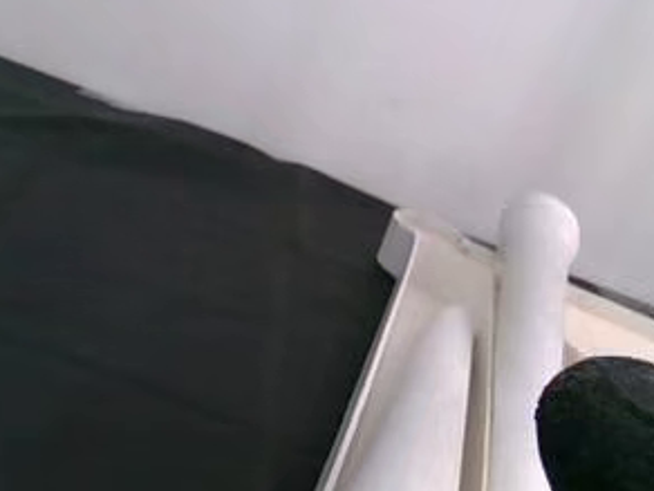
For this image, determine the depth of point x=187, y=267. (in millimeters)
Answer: 498
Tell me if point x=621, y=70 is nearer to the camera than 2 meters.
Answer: yes
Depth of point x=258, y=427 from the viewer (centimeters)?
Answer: 38.2
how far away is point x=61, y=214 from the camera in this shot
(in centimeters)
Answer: 49.5
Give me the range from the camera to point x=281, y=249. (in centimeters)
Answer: 58.3
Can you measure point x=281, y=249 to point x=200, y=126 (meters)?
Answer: 0.230
